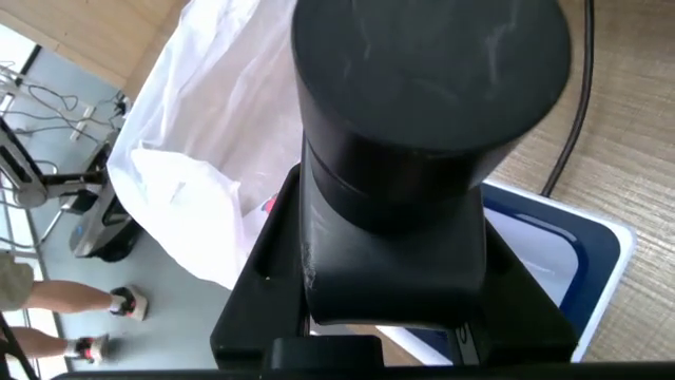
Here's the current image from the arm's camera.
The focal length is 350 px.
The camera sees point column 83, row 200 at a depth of 184 cm.
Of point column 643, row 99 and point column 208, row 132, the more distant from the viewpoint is point column 208, row 132.
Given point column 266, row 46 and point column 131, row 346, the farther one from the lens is point column 131, row 346.
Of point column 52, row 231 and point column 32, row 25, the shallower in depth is point column 32, row 25.
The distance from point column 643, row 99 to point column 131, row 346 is 202 cm.
